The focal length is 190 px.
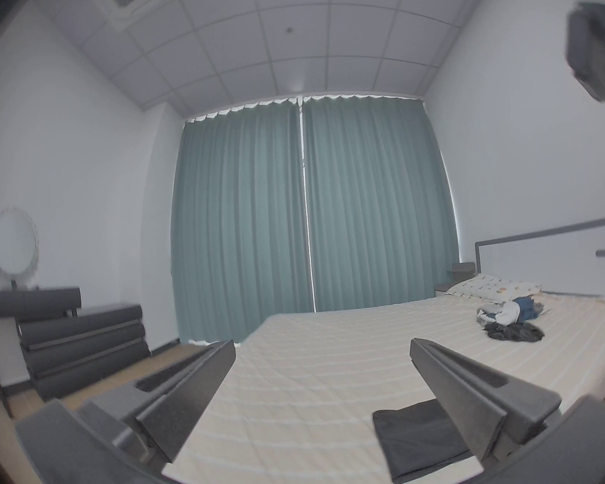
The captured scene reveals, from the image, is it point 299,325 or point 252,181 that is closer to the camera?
point 299,325

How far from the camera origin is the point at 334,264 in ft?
6.149

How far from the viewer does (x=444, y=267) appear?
1.777 meters

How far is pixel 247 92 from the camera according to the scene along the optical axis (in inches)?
78.26

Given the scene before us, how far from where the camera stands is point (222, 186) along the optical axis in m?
2.082

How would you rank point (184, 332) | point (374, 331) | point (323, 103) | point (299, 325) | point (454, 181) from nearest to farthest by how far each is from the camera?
point (374, 331)
point (299, 325)
point (454, 181)
point (184, 332)
point (323, 103)

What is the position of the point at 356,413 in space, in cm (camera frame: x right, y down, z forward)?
(12.8, 43.8, 36.8)

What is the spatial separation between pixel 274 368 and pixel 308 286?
121.1 cm

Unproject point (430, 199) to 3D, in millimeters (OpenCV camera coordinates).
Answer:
(1433, -498, 1850)

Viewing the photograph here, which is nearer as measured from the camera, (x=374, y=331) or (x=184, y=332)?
(x=374, y=331)

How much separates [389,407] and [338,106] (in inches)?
108.77

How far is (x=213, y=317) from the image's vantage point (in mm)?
1906

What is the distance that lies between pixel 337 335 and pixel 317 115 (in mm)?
2350

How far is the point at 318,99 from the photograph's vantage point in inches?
83.63

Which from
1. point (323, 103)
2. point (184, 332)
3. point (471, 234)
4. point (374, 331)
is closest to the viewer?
point (374, 331)

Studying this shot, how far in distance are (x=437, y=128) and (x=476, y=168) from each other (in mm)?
861

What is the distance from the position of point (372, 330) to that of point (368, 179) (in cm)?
155.6

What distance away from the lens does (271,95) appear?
2.097 metres

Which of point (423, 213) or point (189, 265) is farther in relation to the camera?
point (189, 265)

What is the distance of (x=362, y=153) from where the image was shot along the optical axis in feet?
6.498

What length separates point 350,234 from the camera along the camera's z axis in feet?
6.203

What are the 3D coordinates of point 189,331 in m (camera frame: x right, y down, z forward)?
(-1.318, 1.006, 1.907)

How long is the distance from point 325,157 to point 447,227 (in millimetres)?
1590
